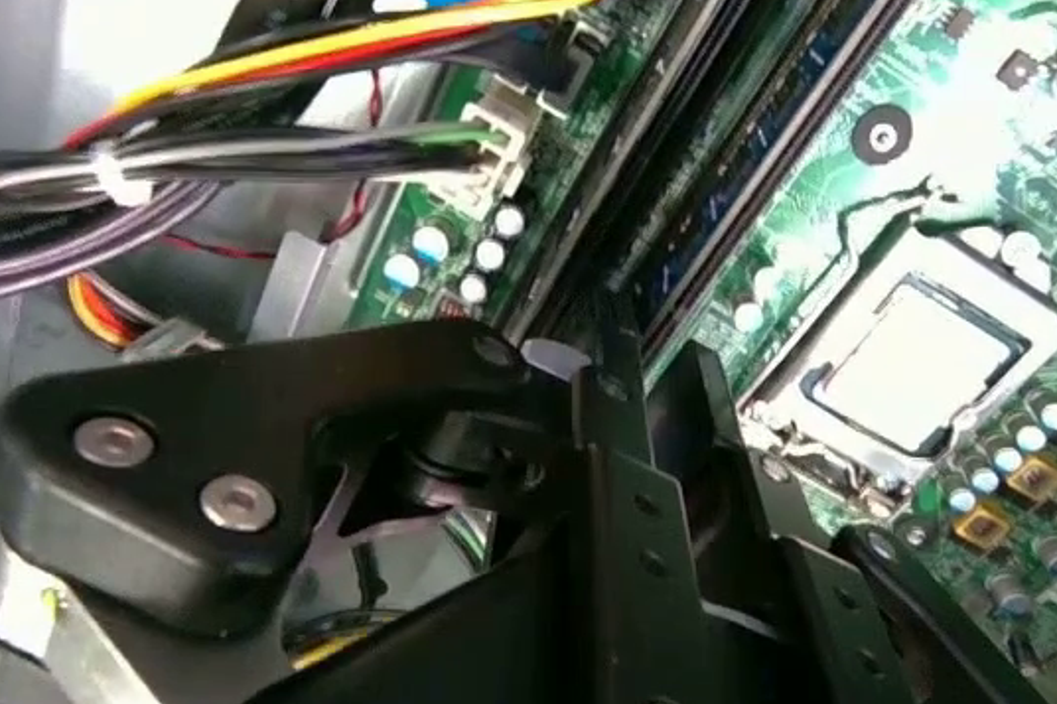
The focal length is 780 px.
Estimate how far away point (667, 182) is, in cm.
16.1
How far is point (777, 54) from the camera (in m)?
0.145
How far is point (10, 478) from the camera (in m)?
0.068
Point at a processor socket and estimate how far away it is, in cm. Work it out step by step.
Position in the image: (931, 338)
Edge pixels: (843, 454), (993, 263)
Span in the image = sqrt((993 - 843)^2 + (454 - 263)^2) = 243 px
Actual span ≈ 5.4 cm
Depth = focal length * actual span / span in the image = 780 * 5.4 / 243 = 17.3 cm
